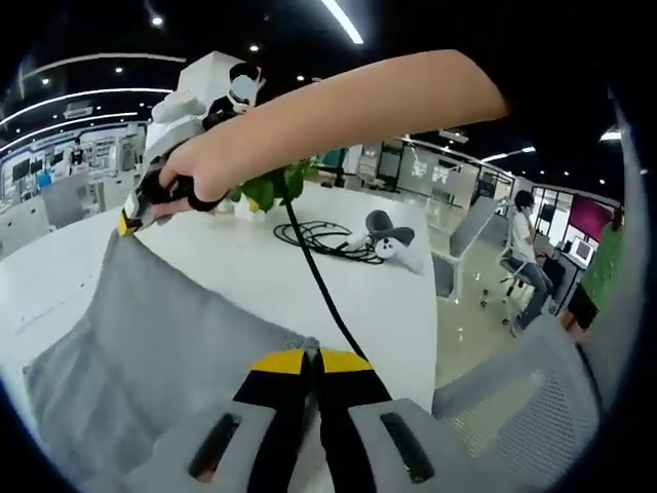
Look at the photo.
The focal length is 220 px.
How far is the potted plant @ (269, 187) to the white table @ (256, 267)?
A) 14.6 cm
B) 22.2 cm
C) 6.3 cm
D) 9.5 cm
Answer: B
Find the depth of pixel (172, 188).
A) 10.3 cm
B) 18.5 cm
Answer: B
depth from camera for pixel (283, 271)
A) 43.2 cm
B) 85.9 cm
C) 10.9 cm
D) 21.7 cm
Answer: A
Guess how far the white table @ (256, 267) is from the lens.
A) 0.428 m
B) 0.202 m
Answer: A
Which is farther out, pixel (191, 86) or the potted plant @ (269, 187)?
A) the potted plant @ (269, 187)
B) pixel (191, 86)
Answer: B
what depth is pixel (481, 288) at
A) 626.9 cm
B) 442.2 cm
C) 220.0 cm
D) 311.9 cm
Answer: C
